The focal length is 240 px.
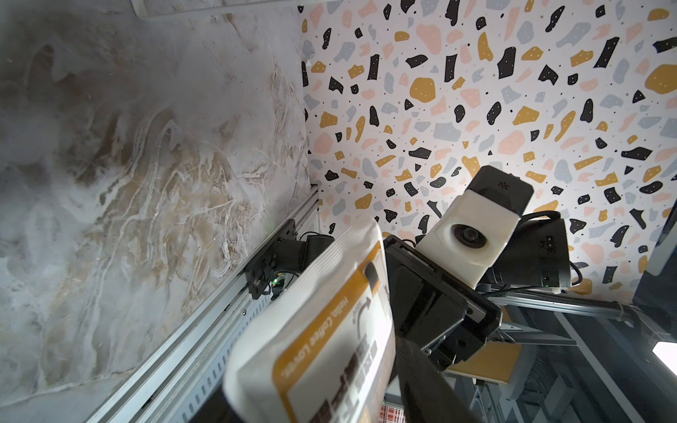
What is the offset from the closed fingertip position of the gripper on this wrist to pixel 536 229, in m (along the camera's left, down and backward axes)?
(-0.184, -0.043, -0.120)

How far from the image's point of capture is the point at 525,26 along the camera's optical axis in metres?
0.51

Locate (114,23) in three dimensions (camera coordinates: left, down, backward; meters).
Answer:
(0.184, -0.155, -0.199)

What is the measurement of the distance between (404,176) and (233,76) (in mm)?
497

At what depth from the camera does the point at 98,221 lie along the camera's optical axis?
198 millimetres

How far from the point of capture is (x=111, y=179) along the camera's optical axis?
8.09 inches

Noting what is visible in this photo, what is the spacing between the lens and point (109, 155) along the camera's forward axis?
0.20 metres

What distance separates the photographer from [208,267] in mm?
324

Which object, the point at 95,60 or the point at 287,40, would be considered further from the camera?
the point at 287,40

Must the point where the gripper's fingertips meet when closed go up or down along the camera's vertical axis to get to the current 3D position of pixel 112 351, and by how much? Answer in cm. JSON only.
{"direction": "down", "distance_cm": 6.2}

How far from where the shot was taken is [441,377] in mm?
73

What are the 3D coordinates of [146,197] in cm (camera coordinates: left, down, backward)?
(18.6, -2.1, -23.6)

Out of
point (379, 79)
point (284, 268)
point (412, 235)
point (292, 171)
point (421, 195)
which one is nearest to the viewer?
point (284, 268)

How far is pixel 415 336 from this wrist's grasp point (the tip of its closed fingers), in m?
0.09

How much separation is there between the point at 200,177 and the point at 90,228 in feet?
0.41

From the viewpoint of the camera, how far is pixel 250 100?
0.39 m

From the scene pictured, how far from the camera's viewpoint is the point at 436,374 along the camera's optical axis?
0.242ft

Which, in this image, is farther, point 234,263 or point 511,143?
point 511,143

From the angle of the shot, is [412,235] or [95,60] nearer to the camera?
[95,60]

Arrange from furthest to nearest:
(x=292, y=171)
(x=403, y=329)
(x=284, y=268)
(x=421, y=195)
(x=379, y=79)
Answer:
(x=421, y=195), (x=379, y=79), (x=292, y=171), (x=284, y=268), (x=403, y=329)

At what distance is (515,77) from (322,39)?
0.47m

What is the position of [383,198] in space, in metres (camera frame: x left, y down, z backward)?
(-0.151, -0.061, -0.728)

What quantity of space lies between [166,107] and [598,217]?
95.0 centimetres

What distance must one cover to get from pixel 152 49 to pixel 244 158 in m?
0.17

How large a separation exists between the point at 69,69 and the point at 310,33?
1.830 ft

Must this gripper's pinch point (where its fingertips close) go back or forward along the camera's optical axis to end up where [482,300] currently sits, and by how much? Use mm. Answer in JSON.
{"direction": "forward", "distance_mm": 87}

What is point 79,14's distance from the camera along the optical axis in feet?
0.58
